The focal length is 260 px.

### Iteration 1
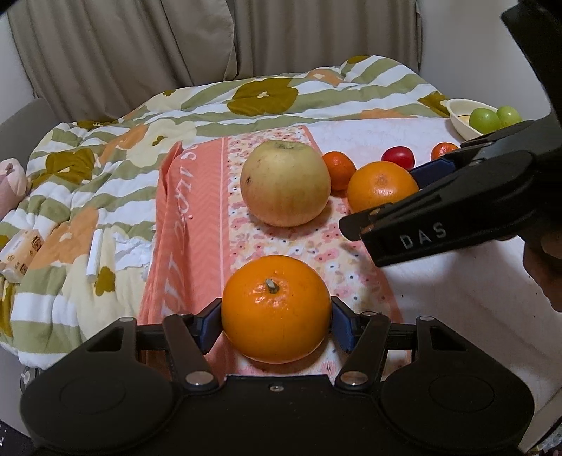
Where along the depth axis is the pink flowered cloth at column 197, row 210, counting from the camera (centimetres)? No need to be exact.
25

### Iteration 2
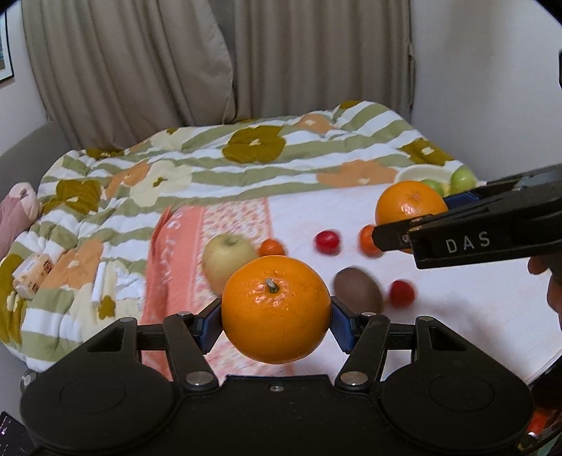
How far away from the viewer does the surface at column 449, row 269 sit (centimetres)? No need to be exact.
30
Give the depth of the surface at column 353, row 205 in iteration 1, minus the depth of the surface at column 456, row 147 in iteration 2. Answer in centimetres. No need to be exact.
-83
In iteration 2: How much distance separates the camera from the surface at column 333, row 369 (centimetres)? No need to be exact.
23
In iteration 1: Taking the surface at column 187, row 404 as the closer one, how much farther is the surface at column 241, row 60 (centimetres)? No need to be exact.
97
